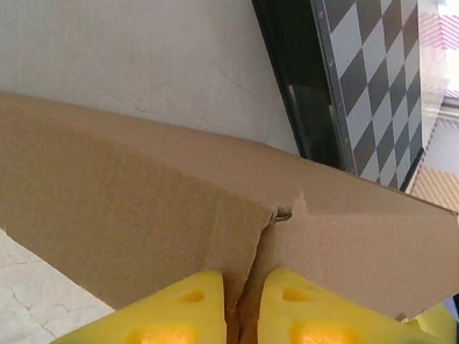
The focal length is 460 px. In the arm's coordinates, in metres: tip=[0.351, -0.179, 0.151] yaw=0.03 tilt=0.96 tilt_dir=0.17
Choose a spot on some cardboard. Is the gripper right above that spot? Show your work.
Cardboard: at (133, 205)
Where the gripper would land: (136, 248)
Error right in the picture ≈ 0.007 m
Error up in the picture ≈ 0.006 m
Picture right, in the arm's axes = (cos(yaw), sin(yaw)) = (cos(0.03), sin(0.03)) = (1.000, 0.030)
Picture up, in the arm's axes = (-sin(yaw), cos(yaw)) = (-0.030, 1.000)
Move = error right · picture right + error up · picture up = 0.007 · (1.000, 0.030) + 0.006 · (-0.030, 1.000) = (0.007, 0.006) m
New position = tip + move = (0.351, -0.179) + (0.007, 0.006) = (0.358, -0.173) m
Length of the move = √(0.007² + 0.006²) = 0.009 m
Lined up (within 0.02 m)? 0.009 < 0.02, so yes
